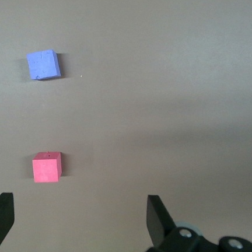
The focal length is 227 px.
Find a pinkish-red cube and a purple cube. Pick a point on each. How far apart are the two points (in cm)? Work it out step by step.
Pinkish-red cube: at (47, 167), depth ≈ 55.1 cm
Purple cube: at (43, 65), depth ≈ 51.2 cm
Offset in the image plane ≈ 23.9 cm
Depth offset = 55.1 − 51.2 = 3.9 cm
Distance = √(offset in the image plane² + depth offset²) = √(23.9² + 3.9²) = 24.2 cm
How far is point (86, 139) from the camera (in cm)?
59.8
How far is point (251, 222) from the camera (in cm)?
63.6
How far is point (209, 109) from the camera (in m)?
0.58
